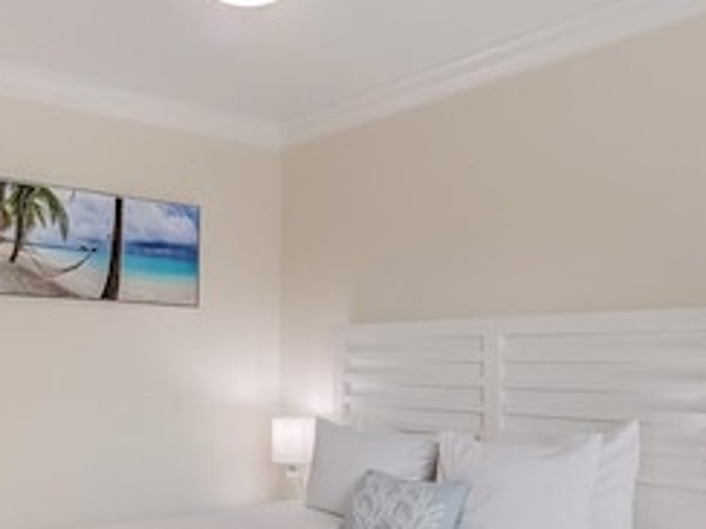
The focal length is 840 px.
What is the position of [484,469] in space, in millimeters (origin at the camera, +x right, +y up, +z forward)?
(436, -721, 2983)

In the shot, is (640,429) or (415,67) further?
(415,67)

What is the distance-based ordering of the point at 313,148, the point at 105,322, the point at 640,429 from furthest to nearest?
the point at 313,148, the point at 105,322, the point at 640,429

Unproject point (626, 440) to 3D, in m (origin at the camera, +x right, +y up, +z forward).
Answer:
(0.90, -0.62, 3.05)

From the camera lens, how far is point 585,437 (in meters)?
2.99

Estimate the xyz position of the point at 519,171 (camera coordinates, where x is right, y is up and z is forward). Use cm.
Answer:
(63, 35, 365)

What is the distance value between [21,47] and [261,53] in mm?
976

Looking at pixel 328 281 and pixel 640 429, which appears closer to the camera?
pixel 640 429

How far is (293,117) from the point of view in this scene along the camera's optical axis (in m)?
4.49

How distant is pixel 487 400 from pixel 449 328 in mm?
355

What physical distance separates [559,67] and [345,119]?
3.67ft

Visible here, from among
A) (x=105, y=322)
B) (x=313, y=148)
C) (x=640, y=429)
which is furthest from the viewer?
(x=313, y=148)

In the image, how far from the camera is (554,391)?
3.38 m

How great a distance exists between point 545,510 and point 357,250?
5.82ft

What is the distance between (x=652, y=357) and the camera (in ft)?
10.3

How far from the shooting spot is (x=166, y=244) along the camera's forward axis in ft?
13.3

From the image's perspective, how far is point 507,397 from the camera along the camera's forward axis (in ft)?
11.5

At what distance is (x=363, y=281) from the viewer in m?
4.19

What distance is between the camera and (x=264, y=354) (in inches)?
177

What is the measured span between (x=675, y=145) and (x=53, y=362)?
8.47 feet

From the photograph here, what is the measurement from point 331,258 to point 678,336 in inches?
69.3

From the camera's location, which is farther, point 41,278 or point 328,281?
point 328,281

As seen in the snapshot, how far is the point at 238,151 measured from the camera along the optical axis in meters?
4.49
